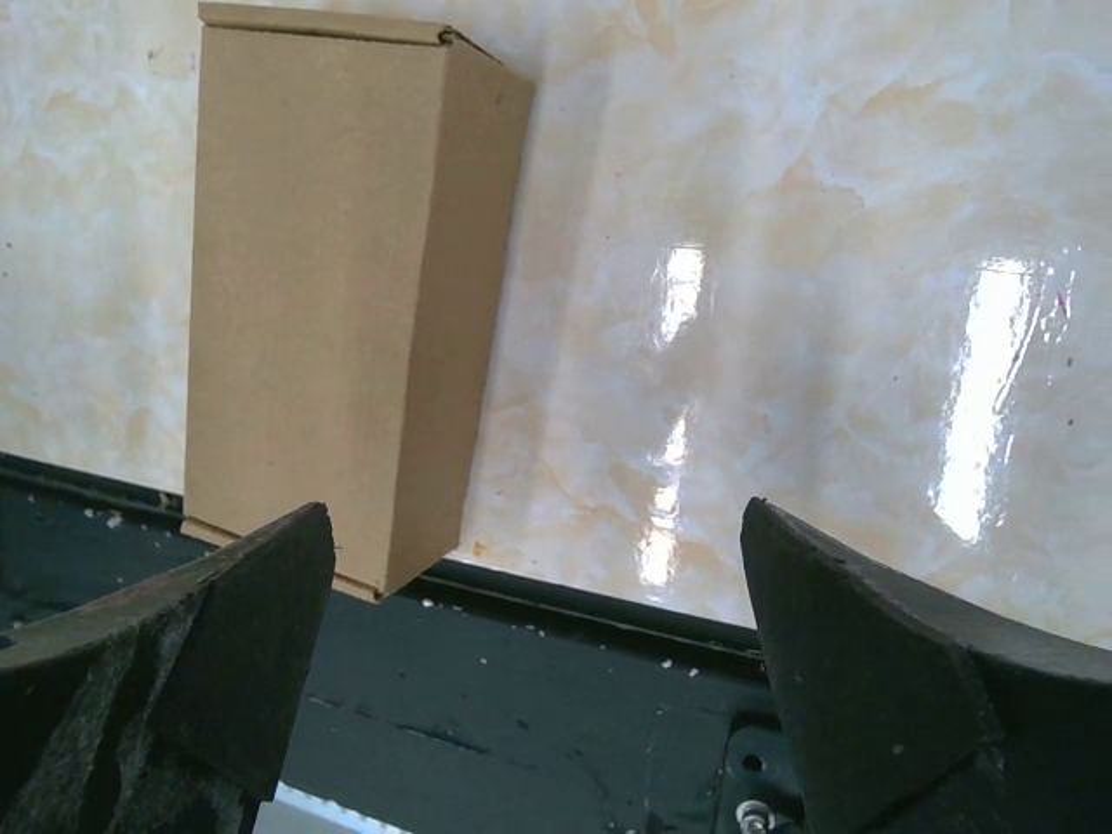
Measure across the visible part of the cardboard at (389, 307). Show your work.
Actual size: about 10.5 cm
Edges: (194, 293), (495, 316)
Size in the image = sqrt((495 - 194)^2 + (316 - 293)^2) = 302 px
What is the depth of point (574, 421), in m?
0.252
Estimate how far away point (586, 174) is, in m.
0.234
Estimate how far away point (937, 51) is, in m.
0.193
